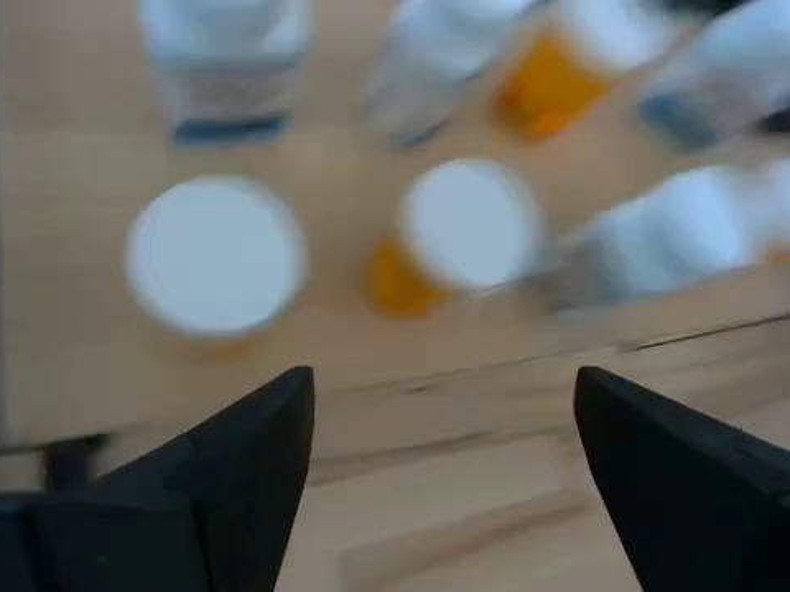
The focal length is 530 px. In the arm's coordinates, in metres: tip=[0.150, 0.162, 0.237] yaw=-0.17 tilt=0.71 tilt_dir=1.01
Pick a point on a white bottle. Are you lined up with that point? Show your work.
White bottle: at (226, 43)
Going straight down, the gripper lands at: (343, 427)
Offset right in the image ≈ -0.054 m
Offset up in the image ≈ 0.107 m
Image right, in the arm's axes = (cos(yaw), sin(yaw)) = (cos(-0.17), sin(-0.17)) = (0.986, -0.169)
Image up, in the arm's axes = (-sin(yaw), cos(yaw)) = (0.169, 0.986)
Move = offset right × image right + offset up × image up = -0.054 × (0.986, -0.169) + 0.107 × (0.169, 0.986) = (-0.035, 0.115) m
Target = tip + move = (0.150, 0.162) + (-0.035, 0.115) = (0.115, 0.277) m
Distance to move = √((-0.035)² + 0.115²) = 0.120 m
Lined up (within 0.02 m)? 0.120 ≥ 0.02, so no
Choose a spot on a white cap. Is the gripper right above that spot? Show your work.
White cap: at (214, 249)
Going straight down, the gripper lands at: (343, 427)
Offset right in the image ≈ -0.051 m
Offset up in the image ≈ 0.041 m
Image right, in the arm's axes = (cos(yaw), sin(yaw)) = (cos(-0.17), sin(-0.17)) = (0.986, -0.169)
Image up, in the arm's axes = (-sin(yaw), cos(yaw)) = (0.169, 0.986)
Move = offset right × image right + offset up × image up = -0.051 × (0.986, -0.169) + 0.041 × (0.169, 0.986) = (-0.043, 0.049) m
Target = tip + move = (0.150, 0.162) + (-0.043, 0.049) = (0.107, 0.211) m
Distance to move = √((-0.043)² + 0.049²) = 0.065 m
Lined up (within 0.02 m)? 0.065 ≥ 0.02, so no
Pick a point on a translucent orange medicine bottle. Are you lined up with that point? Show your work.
Translucent orange medicine bottle: at (606, 35)
Going straight down, the gripper lands at: (343, 427)
Offset right in the image ≈ 0.084 m
Offset up in the image ≈ 0.147 m
Image right, in the arm's axes = (cos(yaw), sin(yaw)) = (cos(-0.17), sin(-0.17)) = (0.986, -0.169)
Image up, in the arm's axes = (-sin(yaw), cos(yaw)) = (0.169, 0.986)
Move = offset right × image right + offset up × image up = 0.084 × (0.986, -0.169) + 0.147 × (0.169, 0.986) = (0.108, 0.131) m
Target = tip + move = (0.150, 0.162) + (0.108, 0.131) = (0.258, 0.293) m
Distance to move = √(0.108² + 0.131²) = 0.170 m
Lined up (within 0.02 m)? 0.170 ≥ 0.02, so no
